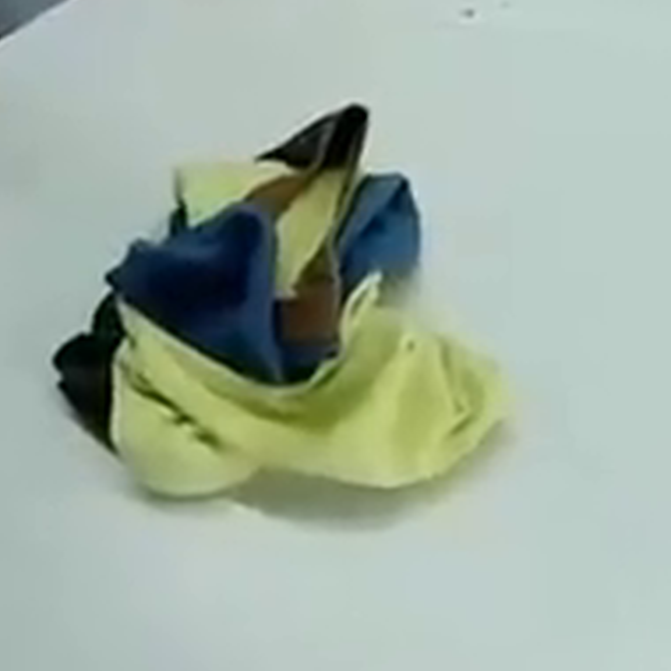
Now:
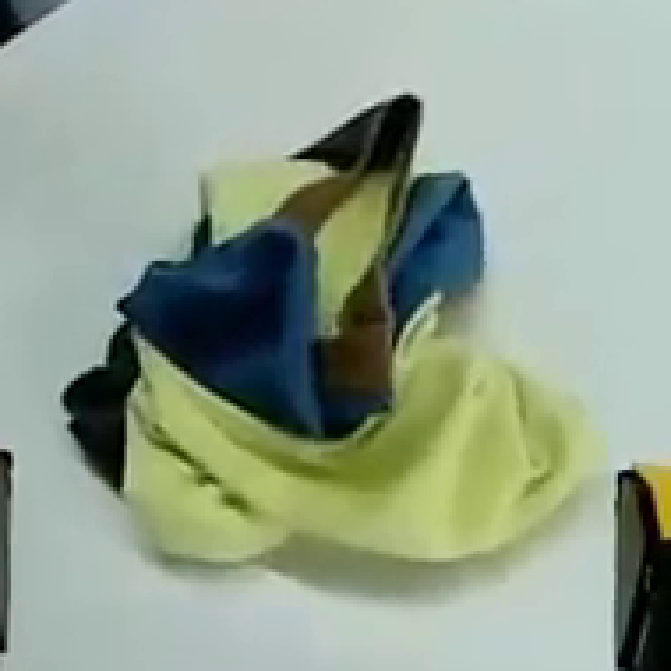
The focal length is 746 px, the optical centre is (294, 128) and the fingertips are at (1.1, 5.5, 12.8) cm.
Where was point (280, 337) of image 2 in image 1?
[247, 301]
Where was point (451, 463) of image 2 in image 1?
[389, 406]
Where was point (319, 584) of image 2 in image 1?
[278, 513]
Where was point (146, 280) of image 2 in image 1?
[131, 255]
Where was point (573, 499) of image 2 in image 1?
[490, 439]
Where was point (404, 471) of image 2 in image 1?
[351, 411]
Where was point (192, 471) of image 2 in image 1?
[172, 413]
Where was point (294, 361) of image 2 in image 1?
[258, 320]
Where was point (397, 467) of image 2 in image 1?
[345, 408]
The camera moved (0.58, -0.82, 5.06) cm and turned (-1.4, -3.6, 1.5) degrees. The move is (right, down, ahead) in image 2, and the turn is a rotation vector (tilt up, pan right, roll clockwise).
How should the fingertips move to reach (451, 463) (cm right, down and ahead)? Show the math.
In image 1: (389, 406)
Lens distortion: too large to triangulate
Estimated depth ≈ 20.6 cm
Right of the camera ≈ 4.7 cm
Down from the camera ≈ 10.1 cm
From the fingertips = (right, down, depth) - fingertips = (4.7, 10.1, 20.6) - (1.1, 5.5, 12.8) = (3.6, 4.6, 7.8) cm
Would the fingertips close on that exact spot? no
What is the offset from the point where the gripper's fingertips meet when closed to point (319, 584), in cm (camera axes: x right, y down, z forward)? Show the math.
In image 1: (278, 513)
Lens distortion: too large to triangulate
Estimated depth ≈ 20.6 cm
Right of the camera ≈ 0.8 cm
Down from the camera ≈ 14.6 cm
From the fingertips = (right, down, depth) - fingertips = (0.8, 14.6, 20.6) - (1.1, 5.5, 12.8) = (-0.3, 9.1, 7.8) cm
Would the fingertips close on that exact spot? no
